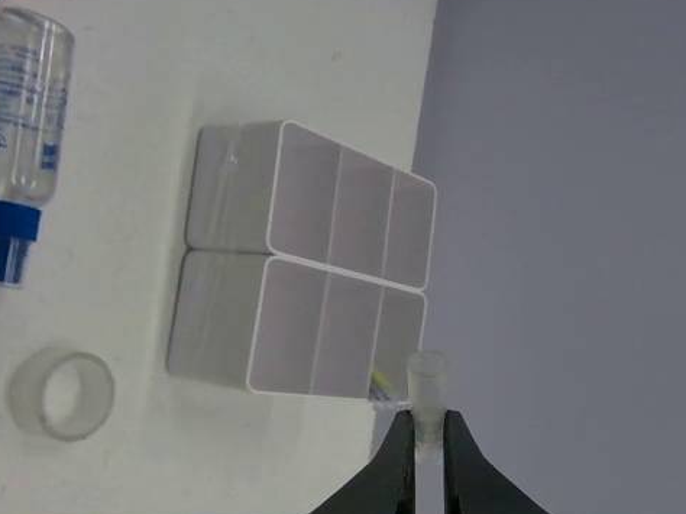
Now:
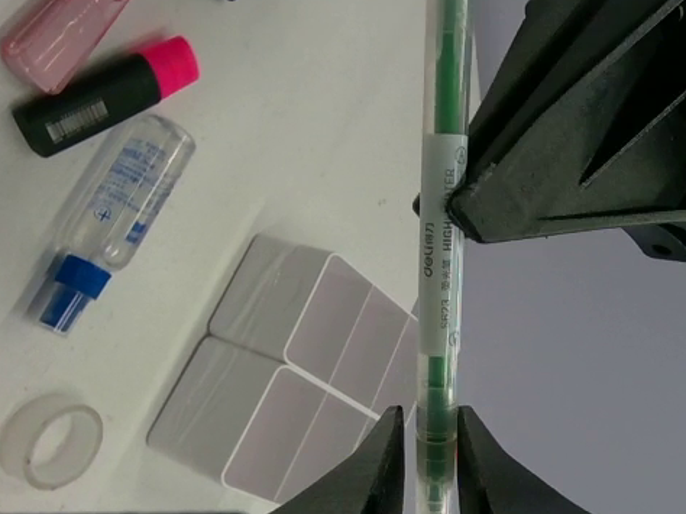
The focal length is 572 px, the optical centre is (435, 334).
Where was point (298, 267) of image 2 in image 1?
[255, 148]
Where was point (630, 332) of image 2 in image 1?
[648, 122]
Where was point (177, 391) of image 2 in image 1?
[178, 314]
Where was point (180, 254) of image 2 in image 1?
[120, 170]
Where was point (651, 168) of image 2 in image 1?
out of view
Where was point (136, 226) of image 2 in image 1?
[45, 149]
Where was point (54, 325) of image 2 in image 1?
[2, 279]
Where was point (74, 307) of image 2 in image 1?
[16, 255]
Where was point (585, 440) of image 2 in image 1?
[623, 252]
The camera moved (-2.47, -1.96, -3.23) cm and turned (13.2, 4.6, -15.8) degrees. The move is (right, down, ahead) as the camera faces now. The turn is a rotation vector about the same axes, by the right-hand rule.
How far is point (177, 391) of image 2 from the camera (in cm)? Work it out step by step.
Match in image 1: (178, 314)
Lens distortion: small
With the camera's turn undone = (178, 314) rotated by (-13.2, -4.6, 15.8) degrees = (117, 368)
Disparity in x = 117 - 177 = -60 px
Pixels from centre = 117 - 435 = -318 px
Depth = (focal length * move right - pixels from centre * move ahead) / disparity = (572 * (-2.47) - (-318) * (-3.23)) / (-60) = (-1412.84 - 1027.14) / (-60) = -2439.98 / (-60) = 40.7 cm
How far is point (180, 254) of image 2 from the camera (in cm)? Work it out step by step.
Match in image 1: (120, 170)
Lens distortion: small
With the camera's turn undone = (120, 170) rotated by (-13.2, -4.6, 15.8) degrees = (117, 217)
Disparity in x = 117 - 180 = -63 px
Pixels from centre = 117 - 435 = -318 px
Depth = (focal length * move right - pixels from centre * move ahead) / disparity = (572 * (-2.47) - (-318) * (-3.23)) / (-63) = (-1412.84 - 1027.14) / (-63) = -2439.98 / (-63) = 38.7 cm
